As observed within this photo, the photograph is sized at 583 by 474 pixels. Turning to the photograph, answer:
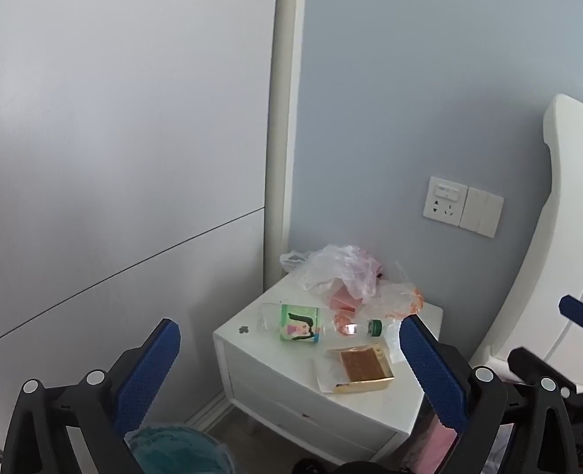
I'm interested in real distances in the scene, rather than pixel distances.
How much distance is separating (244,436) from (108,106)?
3.156 ft

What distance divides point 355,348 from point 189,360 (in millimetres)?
402

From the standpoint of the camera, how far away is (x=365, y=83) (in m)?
0.528

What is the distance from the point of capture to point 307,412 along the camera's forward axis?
1.376 feet

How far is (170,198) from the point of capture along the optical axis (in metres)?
0.436

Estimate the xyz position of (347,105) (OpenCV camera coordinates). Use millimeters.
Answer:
(128, -301, 559)

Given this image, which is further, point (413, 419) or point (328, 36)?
point (328, 36)

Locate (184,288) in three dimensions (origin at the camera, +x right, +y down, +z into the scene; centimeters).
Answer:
(-22.2, 10.6, 52.1)

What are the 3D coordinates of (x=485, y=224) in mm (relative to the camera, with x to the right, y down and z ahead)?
(399, -31, 450)

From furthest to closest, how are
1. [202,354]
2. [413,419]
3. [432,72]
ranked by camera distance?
[202,354], [432,72], [413,419]

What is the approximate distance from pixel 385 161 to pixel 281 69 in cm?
34.0

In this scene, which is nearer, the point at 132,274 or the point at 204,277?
the point at 132,274

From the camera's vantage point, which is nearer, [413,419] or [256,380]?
[413,419]

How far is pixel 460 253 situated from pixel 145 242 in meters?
0.615

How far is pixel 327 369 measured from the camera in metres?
0.407

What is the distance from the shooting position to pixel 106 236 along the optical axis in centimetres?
34.5

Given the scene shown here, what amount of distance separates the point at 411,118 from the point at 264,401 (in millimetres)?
682

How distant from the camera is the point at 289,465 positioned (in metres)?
0.626

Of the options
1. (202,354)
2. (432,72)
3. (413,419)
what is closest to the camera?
(413,419)

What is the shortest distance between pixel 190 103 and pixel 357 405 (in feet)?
1.856

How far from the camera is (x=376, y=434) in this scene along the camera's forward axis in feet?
1.100

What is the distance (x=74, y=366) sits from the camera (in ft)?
1.020

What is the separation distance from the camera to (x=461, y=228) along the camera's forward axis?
0.483 meters
